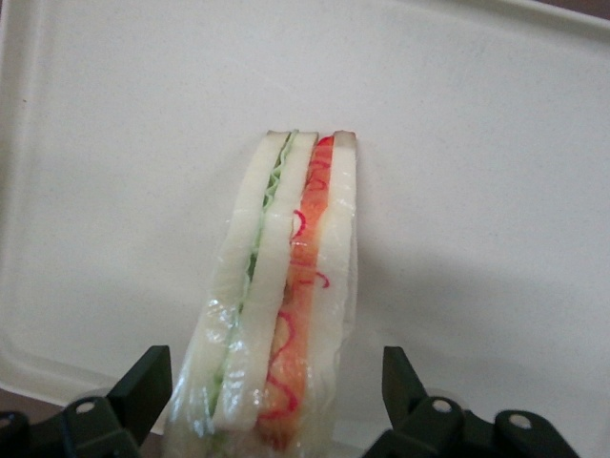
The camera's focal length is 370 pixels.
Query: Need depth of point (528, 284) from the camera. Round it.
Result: Around 19 cm.
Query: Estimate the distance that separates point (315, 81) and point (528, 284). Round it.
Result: Around 15 cm.
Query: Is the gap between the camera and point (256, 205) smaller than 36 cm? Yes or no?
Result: Yes
